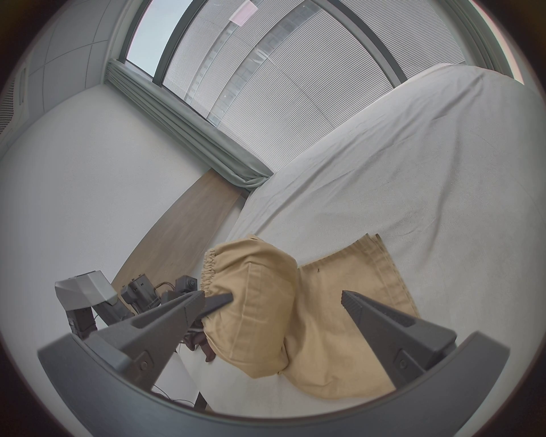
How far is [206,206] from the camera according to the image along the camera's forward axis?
115.2 cm

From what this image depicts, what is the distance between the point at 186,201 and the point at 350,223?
3.736ft

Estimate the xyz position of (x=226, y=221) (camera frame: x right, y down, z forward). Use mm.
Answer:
(-411, 20, 1286)

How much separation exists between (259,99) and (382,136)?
1018 millimetres

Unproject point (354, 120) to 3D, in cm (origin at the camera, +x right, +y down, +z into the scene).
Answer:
(49.8, -59.7, 72.4)

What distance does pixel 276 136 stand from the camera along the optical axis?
1178 mm

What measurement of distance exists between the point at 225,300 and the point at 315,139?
4.229 feet

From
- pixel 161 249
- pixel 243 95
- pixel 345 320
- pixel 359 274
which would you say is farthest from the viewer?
pixel 243 95

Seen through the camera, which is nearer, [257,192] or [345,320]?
[345,320]

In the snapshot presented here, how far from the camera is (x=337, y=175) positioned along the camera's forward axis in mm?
490

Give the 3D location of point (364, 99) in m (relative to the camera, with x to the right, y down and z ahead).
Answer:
(0.681, -0.882, 0.792)

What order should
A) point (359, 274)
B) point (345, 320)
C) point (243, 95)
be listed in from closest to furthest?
1. point (345, 320)
2. point (359, 274)
3. point (243, 95)

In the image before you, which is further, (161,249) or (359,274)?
(161,249)

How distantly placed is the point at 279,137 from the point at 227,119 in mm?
508

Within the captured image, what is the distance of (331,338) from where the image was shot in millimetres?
194

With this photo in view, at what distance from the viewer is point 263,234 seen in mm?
652

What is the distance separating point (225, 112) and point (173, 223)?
1033 mm

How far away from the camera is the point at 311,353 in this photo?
196 mm

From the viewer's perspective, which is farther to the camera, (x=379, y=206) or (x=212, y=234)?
(x=212, y=234)

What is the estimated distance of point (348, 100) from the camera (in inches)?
32.81

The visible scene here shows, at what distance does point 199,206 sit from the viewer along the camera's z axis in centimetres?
111.8

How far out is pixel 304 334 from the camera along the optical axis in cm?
22.7

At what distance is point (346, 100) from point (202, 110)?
1.248m
